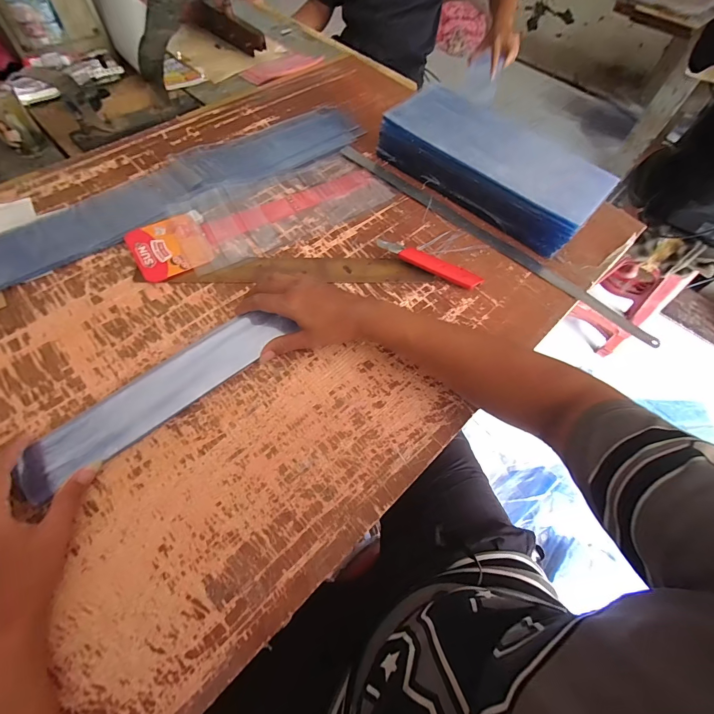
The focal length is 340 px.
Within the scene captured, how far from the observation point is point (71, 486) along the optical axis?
351 mm

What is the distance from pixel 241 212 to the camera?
1.827 ft

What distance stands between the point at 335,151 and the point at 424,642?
0.752 metres

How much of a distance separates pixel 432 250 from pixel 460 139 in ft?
0.681

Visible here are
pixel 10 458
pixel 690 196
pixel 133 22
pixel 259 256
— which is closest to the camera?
pixel 10 458

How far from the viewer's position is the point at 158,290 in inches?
19.27

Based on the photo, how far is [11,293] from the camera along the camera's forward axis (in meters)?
0.469

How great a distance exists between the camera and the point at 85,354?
43.8cm

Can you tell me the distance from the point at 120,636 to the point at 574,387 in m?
0.502

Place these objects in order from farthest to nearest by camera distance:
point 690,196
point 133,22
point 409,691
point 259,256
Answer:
point 690,196 > point 133,22 > point 259,256 > point 409,691

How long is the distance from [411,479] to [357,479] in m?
0.064

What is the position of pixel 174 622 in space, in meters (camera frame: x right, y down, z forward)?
(-0.175, 0.254, 0.330)

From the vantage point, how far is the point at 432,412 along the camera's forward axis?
43.8 centimetres

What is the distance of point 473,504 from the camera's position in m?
0.580

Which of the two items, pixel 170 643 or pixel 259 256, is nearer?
pixel 170 643

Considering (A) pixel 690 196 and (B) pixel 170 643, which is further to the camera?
(A) pixel 690 196

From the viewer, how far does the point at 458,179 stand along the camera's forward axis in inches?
22.81

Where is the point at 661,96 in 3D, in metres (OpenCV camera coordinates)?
(1.309, -1.119, 1.478)

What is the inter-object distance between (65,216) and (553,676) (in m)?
0.765

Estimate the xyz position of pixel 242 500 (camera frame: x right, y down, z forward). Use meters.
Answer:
(-0.126, 0.158, 0.378)

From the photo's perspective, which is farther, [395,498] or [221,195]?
[221,195]

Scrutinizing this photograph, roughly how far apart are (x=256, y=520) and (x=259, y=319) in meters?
0.244

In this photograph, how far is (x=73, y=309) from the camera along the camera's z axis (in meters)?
0.468
